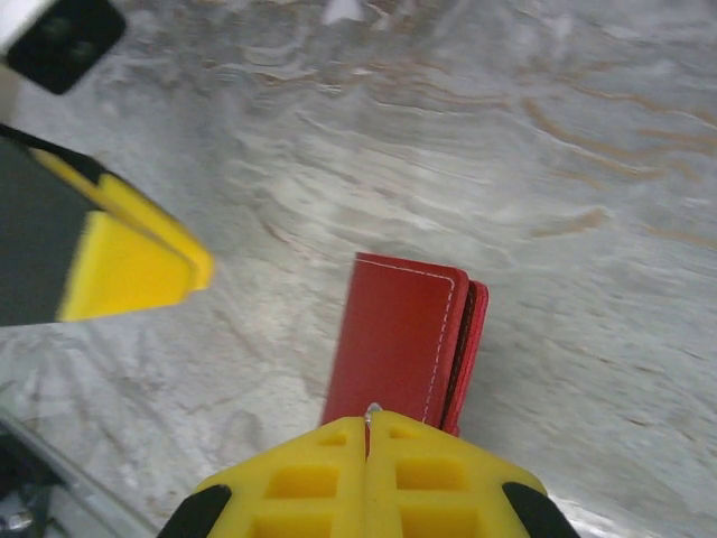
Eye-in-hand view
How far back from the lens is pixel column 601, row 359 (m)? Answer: ~0.142 metres
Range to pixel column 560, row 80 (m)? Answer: ~0.155 metres
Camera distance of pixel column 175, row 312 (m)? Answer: ~0.258 metres
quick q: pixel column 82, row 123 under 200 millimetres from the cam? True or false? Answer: false
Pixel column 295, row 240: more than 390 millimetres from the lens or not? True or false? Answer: false
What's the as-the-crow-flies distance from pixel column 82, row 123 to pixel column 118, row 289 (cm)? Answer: ~26.9 centimetres
